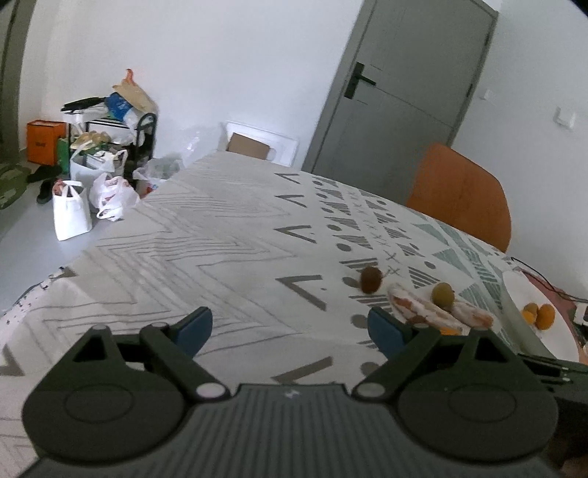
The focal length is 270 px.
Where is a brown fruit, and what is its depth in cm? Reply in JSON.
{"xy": [370, 281], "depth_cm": 24.0}
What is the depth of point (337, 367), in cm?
17.0
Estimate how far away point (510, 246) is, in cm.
93.7
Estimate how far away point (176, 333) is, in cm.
10.0
